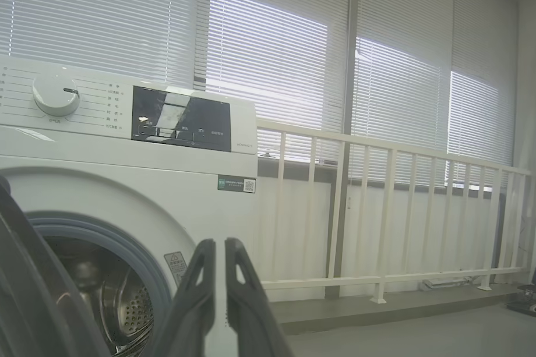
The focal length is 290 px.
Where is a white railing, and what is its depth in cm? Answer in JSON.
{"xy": [457, 252], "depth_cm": 176.7}
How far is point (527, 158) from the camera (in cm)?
195.5
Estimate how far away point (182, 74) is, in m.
1.249
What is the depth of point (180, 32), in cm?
122.7
